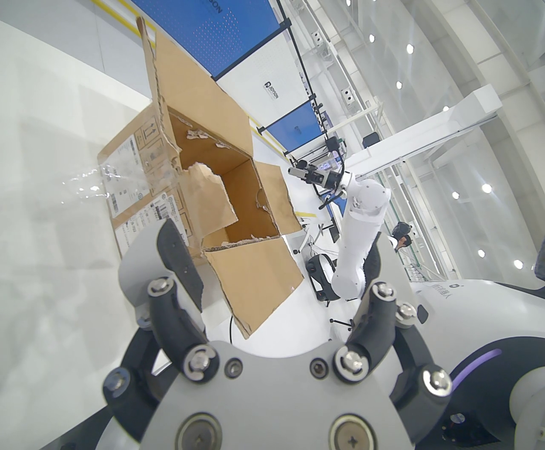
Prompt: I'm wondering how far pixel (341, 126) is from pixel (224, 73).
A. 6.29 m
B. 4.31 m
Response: B

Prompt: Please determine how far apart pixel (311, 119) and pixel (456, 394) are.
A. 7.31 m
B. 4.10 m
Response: B

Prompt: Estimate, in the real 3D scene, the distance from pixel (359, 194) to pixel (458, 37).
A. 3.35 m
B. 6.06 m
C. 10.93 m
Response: B

